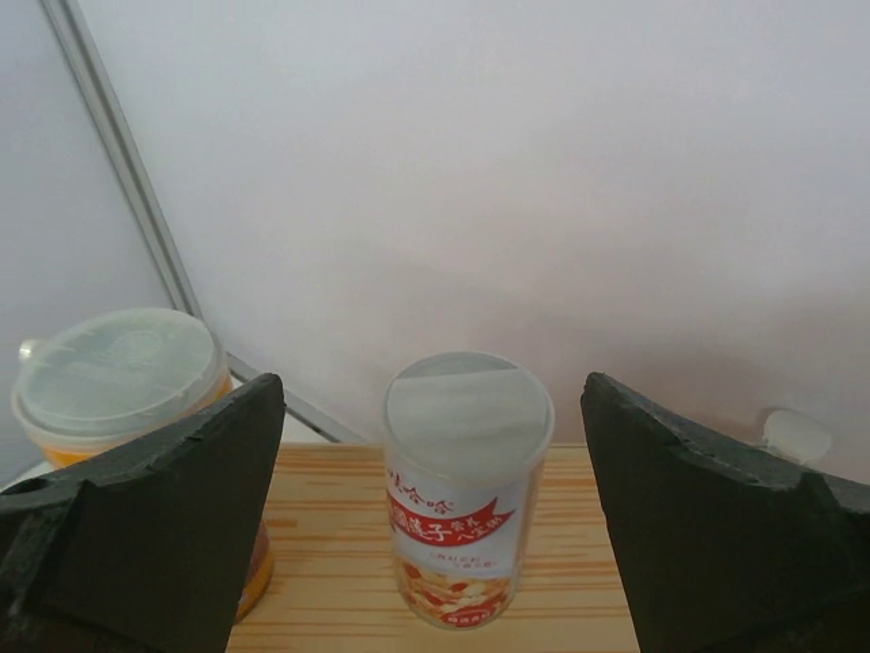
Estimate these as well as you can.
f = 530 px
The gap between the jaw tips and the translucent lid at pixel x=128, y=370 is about 4.2 inches.
